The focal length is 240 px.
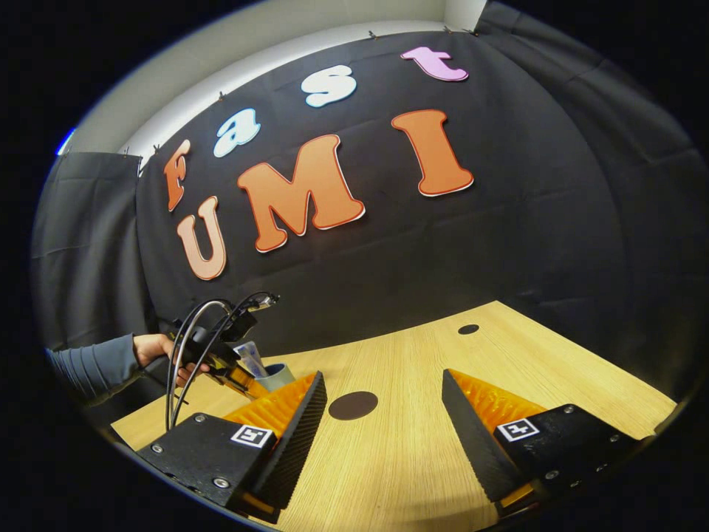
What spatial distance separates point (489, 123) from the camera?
46.7 centimetres

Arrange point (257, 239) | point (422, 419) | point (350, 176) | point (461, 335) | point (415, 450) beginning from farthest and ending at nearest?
point (257, 239), point (350, 176), point (461, 335), point (422, 419), point (415, 450)

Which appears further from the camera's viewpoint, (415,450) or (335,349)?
(335,349)

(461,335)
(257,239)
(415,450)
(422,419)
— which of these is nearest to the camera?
(415,450)

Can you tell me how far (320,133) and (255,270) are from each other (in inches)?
20.84

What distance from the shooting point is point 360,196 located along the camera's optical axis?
23.77 inches

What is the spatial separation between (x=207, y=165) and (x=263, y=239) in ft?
1.590

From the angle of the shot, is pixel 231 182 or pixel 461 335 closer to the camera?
pixel 461 335

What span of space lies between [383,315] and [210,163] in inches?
36.07

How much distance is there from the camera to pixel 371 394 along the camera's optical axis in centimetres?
36.0

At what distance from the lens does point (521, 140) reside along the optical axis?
443 millimetres

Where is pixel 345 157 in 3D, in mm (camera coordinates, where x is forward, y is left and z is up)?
(596, 32, 342)

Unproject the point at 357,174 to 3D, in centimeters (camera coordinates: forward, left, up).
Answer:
(59.5, -0.5, 28.2)

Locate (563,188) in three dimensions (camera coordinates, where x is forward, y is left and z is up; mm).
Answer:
(423, -571, 257)

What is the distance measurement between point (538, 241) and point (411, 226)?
0.363m

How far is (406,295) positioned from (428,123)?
0.561 meters

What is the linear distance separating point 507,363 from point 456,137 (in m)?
0.621

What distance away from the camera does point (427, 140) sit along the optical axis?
531 millimetres

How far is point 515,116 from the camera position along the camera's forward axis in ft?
1.403

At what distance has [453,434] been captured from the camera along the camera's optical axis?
0.196 m

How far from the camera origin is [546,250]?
493mm

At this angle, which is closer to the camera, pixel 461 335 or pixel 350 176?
pixel 461 335

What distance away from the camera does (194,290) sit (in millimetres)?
808
